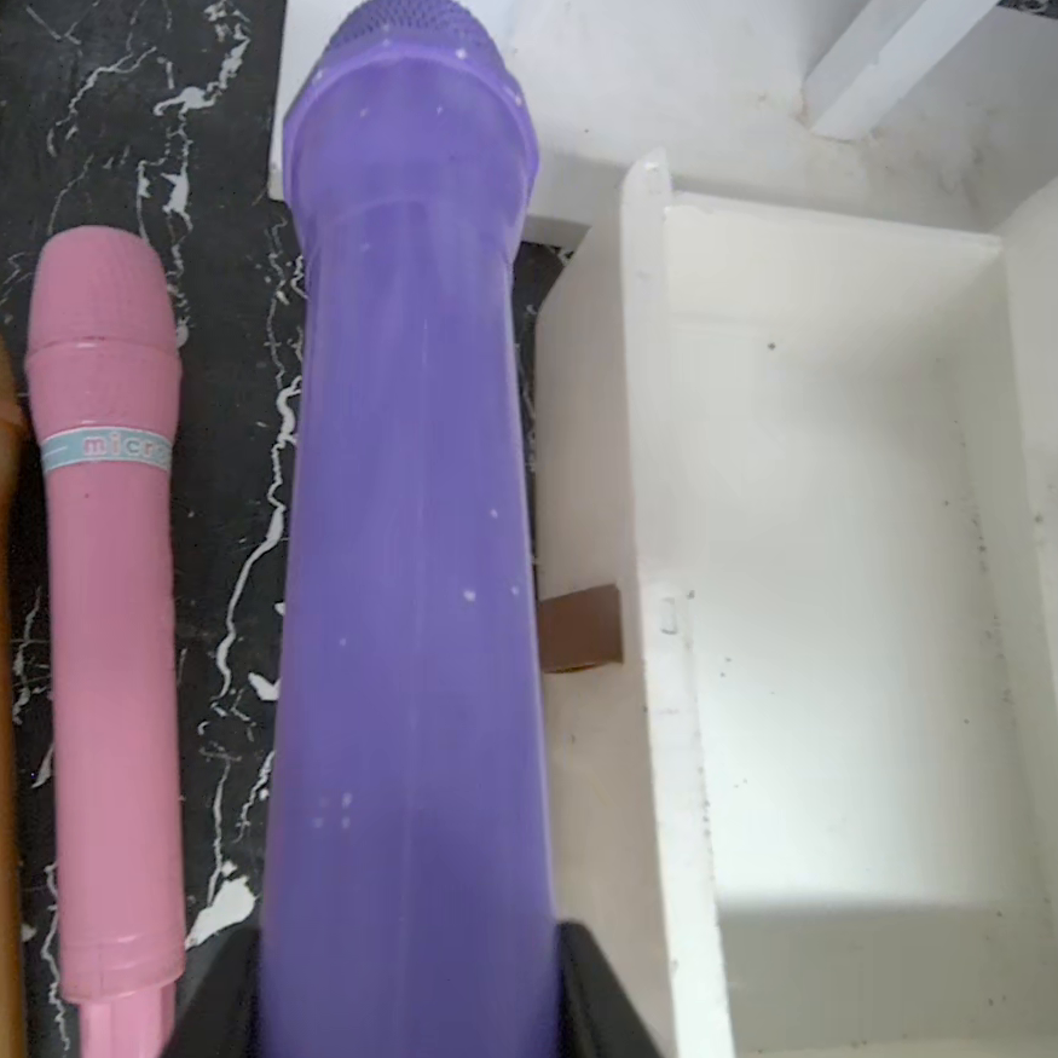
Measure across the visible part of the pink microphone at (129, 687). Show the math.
Real size ≈ 3.2 cm
Opposite edges: (53, 689), (175, 687)
Size in the image = √((175 − 53)² + (689 − 687)²) = 122 px
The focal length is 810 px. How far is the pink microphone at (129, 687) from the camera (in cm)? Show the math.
Distance = focal length × real size ÷ size in the image = 810 × 3.2 ÷ 122 = 21.2 cm
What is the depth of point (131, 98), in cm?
30.4
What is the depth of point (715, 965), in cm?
18.8
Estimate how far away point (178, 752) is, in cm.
25.0
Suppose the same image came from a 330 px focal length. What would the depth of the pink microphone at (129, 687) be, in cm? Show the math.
Distance = focal length × real size ÷ size in the image = 330 × 3.2 ÷ 122 = 8.7 cm
